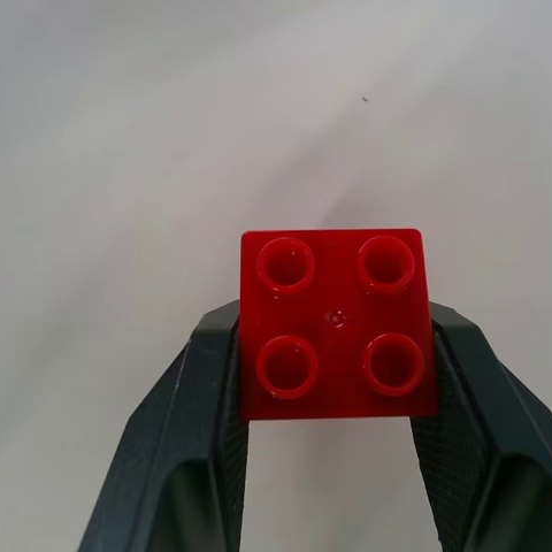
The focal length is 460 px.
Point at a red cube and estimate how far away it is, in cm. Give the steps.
Pixel: (336, 336)
Edge pixels: (239, 326), (430, 321)
Size in pixels = √((430 − 239)² + (326 − 321)²) = 191 px
True size ≈ 3.2 cm
Depth = focal length × true size ÷ size in pixels = 460 × 3.2 ÷ 191 = 7.7 cm
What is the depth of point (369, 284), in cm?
7.5
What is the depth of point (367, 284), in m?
0.07
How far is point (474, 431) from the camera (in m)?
0.06
